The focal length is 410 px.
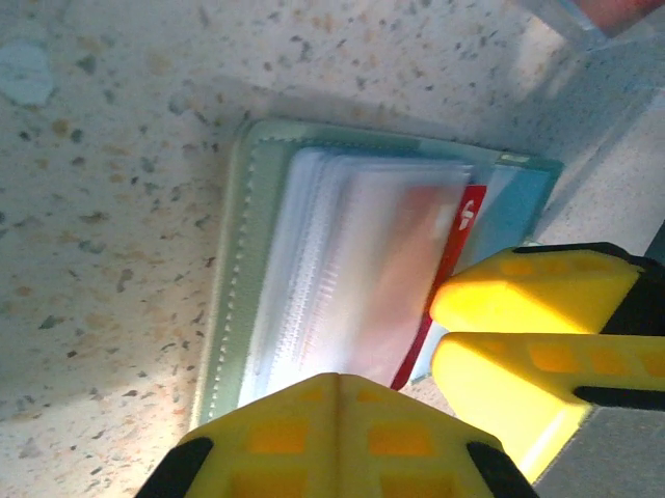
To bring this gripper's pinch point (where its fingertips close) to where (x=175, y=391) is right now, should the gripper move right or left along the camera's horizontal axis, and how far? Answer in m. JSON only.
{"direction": "left", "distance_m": 0.039}

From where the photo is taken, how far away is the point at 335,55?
3.33 inches

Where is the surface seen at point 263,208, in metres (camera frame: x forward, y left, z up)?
(0.085, 0.014, 0.008)

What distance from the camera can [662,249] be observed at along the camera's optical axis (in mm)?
544

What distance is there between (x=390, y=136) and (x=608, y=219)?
0.29 m

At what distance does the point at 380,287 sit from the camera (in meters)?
0.12

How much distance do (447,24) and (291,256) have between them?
71 millimetres

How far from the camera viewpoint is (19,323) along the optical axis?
0.07m

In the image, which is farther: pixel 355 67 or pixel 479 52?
pixel 479 52

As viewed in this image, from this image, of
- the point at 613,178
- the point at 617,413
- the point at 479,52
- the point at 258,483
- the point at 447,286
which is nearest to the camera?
the point at 258,483

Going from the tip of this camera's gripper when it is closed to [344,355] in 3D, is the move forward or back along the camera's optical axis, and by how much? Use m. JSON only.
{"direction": "forward", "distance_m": 0.028}

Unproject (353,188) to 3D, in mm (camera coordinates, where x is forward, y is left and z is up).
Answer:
(95, -5, 14)

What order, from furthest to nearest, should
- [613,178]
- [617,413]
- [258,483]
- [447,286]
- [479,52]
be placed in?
[613,178] → [447,286] → [479,52] → [617,413] → [258,483]

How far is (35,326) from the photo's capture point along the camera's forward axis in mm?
69

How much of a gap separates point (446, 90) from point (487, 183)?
0.140 ft

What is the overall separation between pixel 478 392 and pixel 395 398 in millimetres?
41

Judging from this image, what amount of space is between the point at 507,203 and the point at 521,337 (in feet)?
0.23

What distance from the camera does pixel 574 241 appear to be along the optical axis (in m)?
0.27

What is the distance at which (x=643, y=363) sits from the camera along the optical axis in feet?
0.31

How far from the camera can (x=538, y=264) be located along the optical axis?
142mm

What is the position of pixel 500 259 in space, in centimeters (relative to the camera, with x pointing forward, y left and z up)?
(14.7, -6.1, -0.4)

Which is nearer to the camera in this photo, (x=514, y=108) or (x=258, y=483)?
(x=258, y=483)

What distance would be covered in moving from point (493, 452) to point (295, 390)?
3.8 cm

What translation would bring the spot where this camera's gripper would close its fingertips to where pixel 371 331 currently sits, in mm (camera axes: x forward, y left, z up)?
(32, -11, 8)

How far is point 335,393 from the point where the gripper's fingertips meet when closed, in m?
0.01

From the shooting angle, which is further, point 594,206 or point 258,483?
point 594,206

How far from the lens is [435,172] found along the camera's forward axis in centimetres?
11.2
